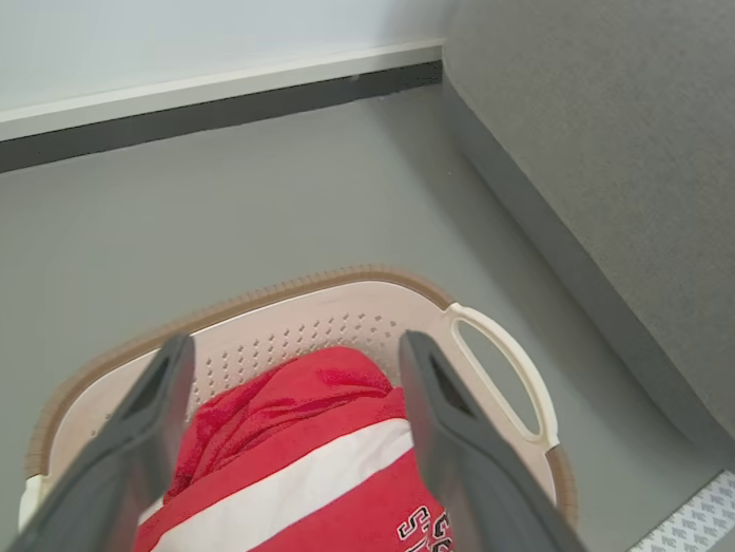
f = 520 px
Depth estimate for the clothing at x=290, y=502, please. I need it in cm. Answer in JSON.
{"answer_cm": 31.5}
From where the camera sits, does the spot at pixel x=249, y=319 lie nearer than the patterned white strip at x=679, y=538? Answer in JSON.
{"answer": true}
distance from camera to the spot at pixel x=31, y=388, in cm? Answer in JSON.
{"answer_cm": 38.6}
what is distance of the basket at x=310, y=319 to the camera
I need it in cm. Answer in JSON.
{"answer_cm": 37.7}
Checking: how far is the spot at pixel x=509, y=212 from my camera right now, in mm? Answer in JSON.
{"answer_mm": 593}
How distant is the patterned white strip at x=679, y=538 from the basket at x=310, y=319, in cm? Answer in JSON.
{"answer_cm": 37.3}
